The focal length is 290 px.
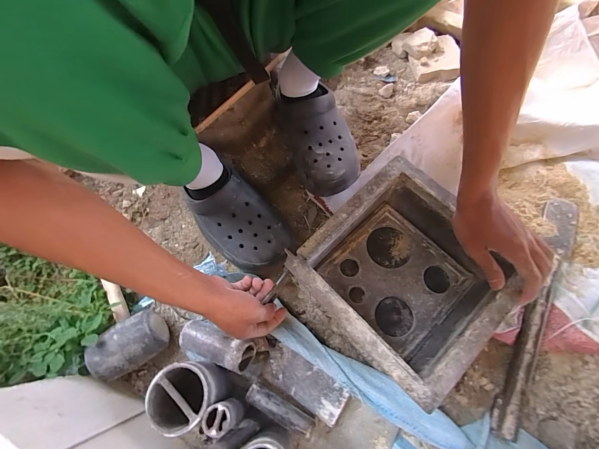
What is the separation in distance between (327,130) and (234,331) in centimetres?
35.6

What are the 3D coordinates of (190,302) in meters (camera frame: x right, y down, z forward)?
(-0.124, 0.089, 0.328)

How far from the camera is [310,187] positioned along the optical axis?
0.503 metres

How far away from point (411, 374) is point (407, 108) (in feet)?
1.613

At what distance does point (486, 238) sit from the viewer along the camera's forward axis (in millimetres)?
363

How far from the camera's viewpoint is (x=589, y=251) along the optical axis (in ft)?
1.630

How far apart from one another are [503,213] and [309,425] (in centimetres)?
36.2

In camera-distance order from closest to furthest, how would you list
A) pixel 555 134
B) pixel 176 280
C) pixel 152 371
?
pixel 176 280 < pixel 152 371 < pixel 555 134

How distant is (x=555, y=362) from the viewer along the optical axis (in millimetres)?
443

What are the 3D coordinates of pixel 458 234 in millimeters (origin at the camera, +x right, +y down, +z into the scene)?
(216, 14, 391)

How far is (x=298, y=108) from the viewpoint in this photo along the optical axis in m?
0.493

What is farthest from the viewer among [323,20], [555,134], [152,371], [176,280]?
[555,134]

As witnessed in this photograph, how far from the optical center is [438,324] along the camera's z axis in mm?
441

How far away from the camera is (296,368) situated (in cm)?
43.0

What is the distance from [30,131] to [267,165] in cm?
44.6

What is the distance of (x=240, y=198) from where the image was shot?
0.464 m

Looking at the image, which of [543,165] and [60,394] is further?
[543,165]

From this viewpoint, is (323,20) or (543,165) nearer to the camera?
(323,20)

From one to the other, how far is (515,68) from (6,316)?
70.5 cm

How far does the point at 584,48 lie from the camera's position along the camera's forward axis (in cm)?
54.2

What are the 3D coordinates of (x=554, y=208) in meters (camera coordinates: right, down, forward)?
(0.455, -0.029, 0.512)

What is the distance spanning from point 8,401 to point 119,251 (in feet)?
0.598

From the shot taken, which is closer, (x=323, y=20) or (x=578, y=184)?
(x=323, y=20)
